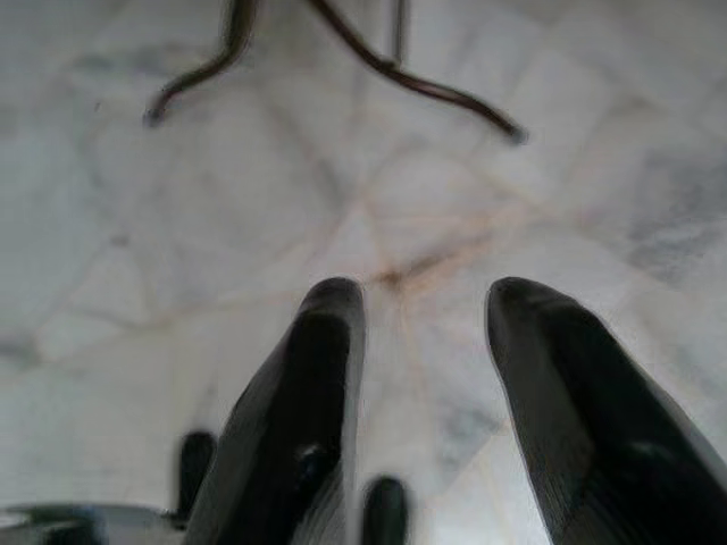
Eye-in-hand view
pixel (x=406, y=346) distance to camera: 26.5 inches.
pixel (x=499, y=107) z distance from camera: 31.0 inches.
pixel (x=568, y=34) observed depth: 31.9 inches.
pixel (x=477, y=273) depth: 27.4 inches.
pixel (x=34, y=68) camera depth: 35.3 inches.
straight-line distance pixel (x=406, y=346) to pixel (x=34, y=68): 35.4 inches.
